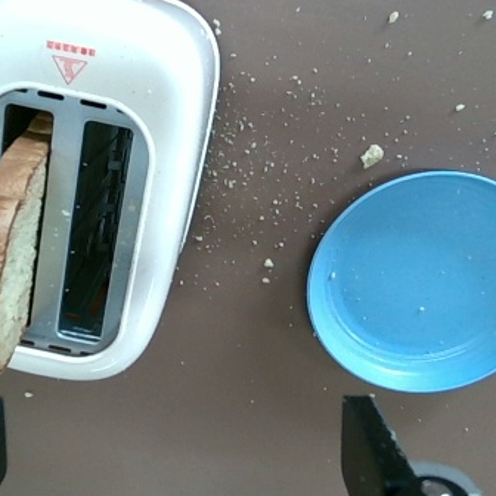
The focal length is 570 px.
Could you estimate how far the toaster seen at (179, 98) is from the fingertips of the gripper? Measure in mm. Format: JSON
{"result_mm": 160}
